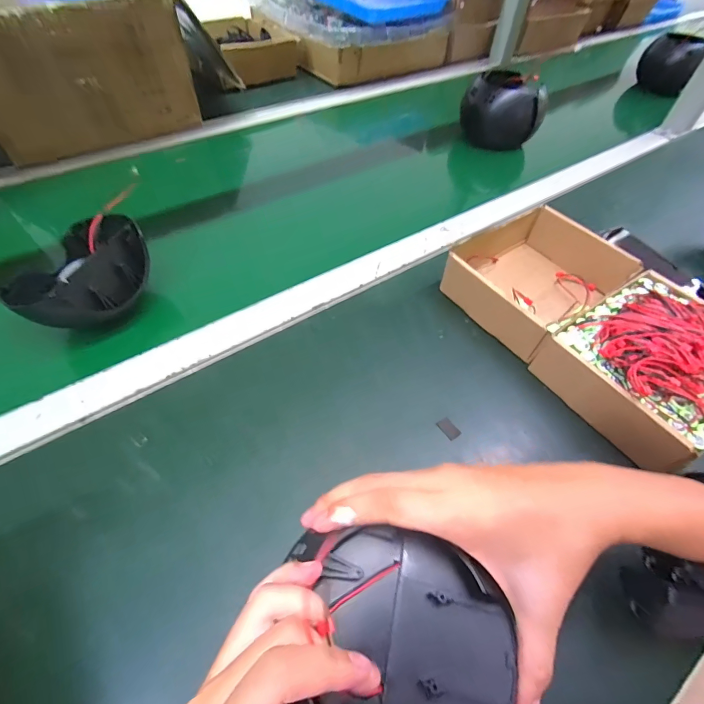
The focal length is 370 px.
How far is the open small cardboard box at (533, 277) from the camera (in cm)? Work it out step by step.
Edge pixels: (440, 290), (641, 265)
Physical size ≈ 22.5 cm
Size in the image = √((641 - 440)² + (290 - 265)²) = 203 px
Depth = focal length × physical size / size in the image = 370 × 22.5 / 203 = 41.0 cm
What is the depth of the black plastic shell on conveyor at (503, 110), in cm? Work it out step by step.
Edge pixels: (459, 110), (547, 110)
Physical size ≈ 15.0 cm
Size in the image = 547 - 459 = 88 px
Depth = focal length × physical size / size in the image = 370 × 15.0 / 88 = 63.1 cm
